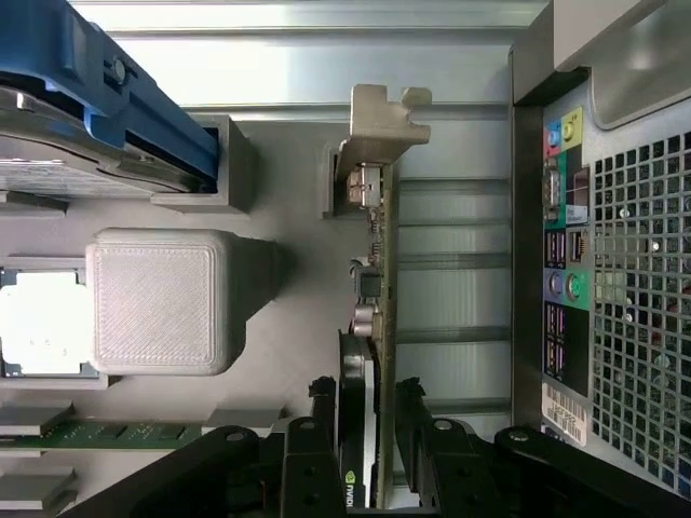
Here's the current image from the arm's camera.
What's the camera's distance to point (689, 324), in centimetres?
12.6
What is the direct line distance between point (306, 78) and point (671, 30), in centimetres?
15.4
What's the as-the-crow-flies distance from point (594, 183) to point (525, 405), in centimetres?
11.4
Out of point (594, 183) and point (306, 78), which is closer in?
point (594, 183)
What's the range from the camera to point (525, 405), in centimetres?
21.4
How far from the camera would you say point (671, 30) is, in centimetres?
14.7
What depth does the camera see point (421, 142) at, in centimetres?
10.5
